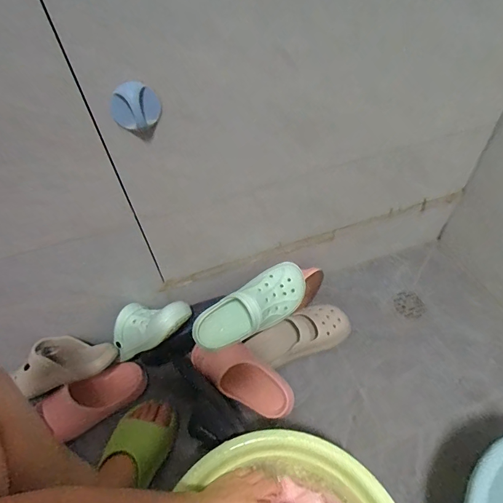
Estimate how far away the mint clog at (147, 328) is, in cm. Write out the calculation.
Endpoints: (113, 341), (189, 305)
Physical size ~ 16.6 cm
Apparent size = sqrt((189 - 113)**2 + (341 - 305)**2) = 84 px
Focal length ~ 360 px
Distance from the camera = focal length * physical size / apparent size = 360 * 16.6 / 84 = 71.1 cm
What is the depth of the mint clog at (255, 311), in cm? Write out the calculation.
Endpoints: (195, 344), (302, 273)
Physical size ~ 26.3 cm
Apparent size = sqrt((302 - 195)**2 + (344 - 273)**2) = 128 px
Distance from the camera = focal length * physical size / apparent size = 360 * 26.3 / 128 = 74.0 cm
